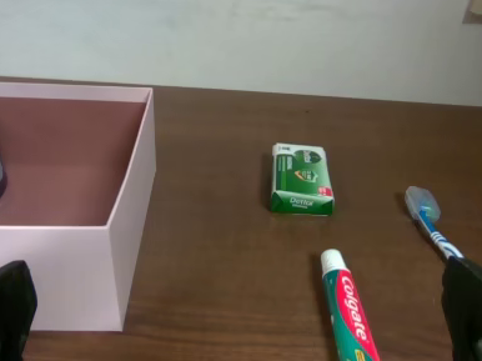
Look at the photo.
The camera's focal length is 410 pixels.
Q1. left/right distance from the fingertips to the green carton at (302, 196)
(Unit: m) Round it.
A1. right by 0.07

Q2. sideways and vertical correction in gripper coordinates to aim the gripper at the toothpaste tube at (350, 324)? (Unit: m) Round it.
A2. right by 0.08 and down by 0.15

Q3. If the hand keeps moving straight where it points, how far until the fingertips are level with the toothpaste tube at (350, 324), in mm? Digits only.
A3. 113

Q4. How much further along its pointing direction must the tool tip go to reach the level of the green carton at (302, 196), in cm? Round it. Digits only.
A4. 24

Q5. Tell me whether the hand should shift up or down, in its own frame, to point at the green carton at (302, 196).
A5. down

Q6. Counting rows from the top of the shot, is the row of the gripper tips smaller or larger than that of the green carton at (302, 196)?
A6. larger

